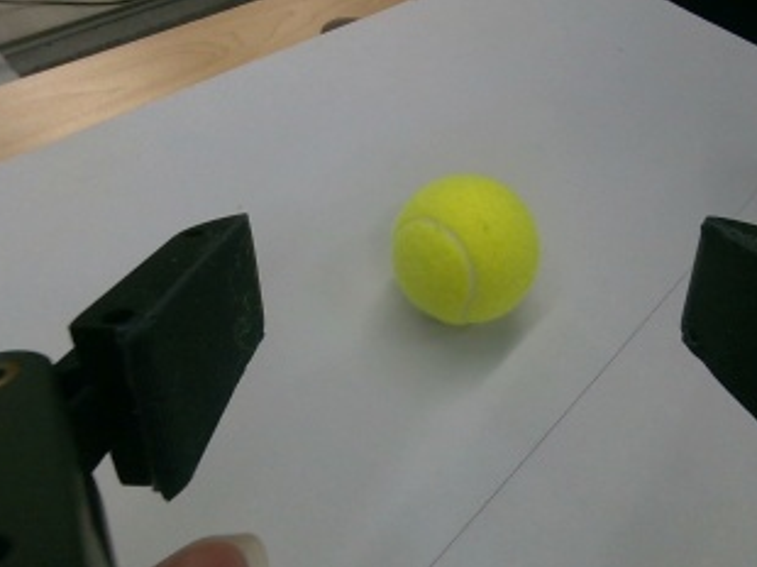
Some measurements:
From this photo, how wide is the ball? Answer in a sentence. The ball is roughly 6.1 centimetres across.
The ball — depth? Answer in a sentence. The distance between the lens and the ball is 21.0 centimetres.
